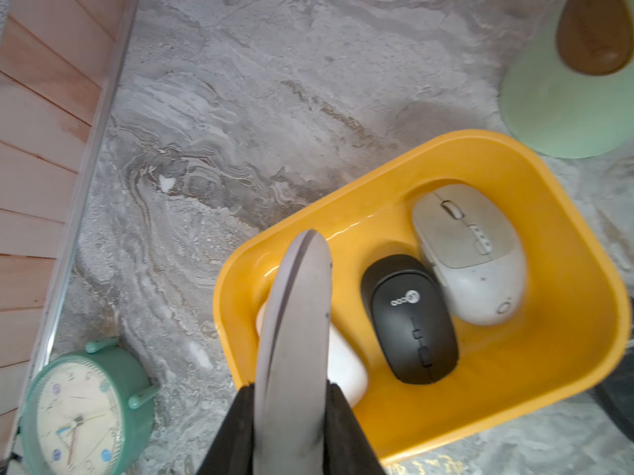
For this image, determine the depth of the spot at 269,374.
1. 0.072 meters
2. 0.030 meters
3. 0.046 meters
1. 0.072 meters
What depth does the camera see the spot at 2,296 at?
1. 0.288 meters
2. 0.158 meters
1. 0.288 meters
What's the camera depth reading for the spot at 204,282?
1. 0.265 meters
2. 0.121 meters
1. 0.265 meters
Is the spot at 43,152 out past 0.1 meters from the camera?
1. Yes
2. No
1. Yes
